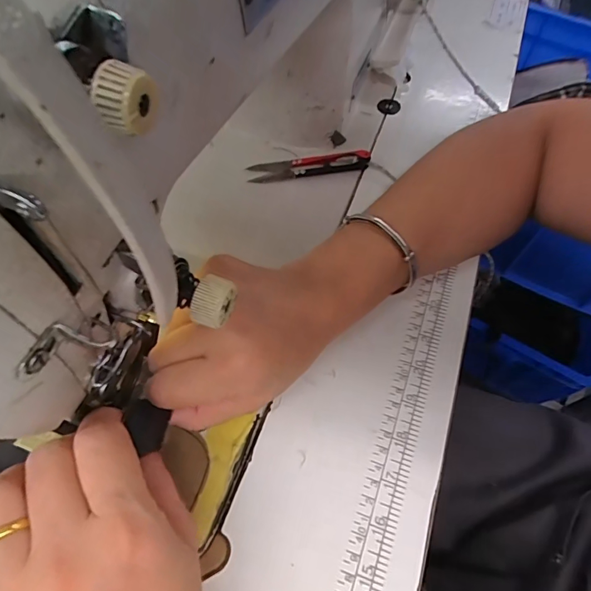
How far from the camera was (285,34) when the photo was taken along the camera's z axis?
0.985 feet

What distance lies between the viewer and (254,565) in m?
0.234

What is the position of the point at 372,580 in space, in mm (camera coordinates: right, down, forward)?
(42, 154, 232)

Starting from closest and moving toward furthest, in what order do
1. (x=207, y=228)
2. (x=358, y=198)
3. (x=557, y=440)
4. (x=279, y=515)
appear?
1. (x=279, y=515)
2. (x=207, y=228)
3. (x=358, y=198)
4. (x=557, y=440)

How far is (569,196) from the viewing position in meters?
0.282

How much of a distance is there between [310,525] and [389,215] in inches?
7.58

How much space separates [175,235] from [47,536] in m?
0.219

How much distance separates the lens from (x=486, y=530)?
0.391 m

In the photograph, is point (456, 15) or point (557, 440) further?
point (456, 15)

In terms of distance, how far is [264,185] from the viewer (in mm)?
368

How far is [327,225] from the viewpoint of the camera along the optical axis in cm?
36.0

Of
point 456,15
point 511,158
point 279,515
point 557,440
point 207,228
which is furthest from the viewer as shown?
point 456,15

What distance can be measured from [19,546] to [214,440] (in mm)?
121

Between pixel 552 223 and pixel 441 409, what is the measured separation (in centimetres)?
15.8

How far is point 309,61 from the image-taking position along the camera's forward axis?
31.6 centimetres

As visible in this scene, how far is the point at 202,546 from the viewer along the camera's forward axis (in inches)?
9.37

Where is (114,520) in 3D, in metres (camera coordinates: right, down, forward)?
(-0.067, 0.084, 0.160)

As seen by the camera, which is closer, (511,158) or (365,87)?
(511,158)

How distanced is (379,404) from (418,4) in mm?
334

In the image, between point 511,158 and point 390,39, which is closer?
point 511,158

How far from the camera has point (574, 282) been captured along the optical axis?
1.868ft

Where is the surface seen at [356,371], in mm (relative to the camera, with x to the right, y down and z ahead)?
(41, 51, 290)

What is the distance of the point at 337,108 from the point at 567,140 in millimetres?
176
